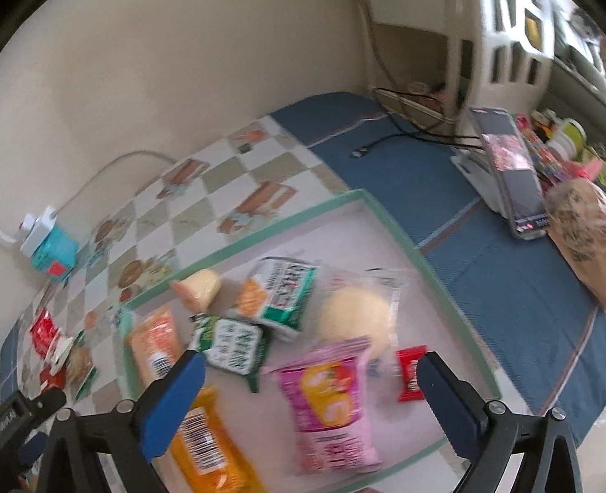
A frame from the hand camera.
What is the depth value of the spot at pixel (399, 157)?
Approx. 317 mm.
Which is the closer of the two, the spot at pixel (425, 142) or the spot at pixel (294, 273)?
The spot at pixel (294, 273).
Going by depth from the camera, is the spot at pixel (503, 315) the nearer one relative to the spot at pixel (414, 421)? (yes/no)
No.
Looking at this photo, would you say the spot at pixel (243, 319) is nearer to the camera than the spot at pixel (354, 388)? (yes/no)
No.
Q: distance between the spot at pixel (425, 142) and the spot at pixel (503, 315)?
Approx. 269 mm.
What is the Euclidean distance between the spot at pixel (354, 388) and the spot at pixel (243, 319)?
Approx. 107 mm.
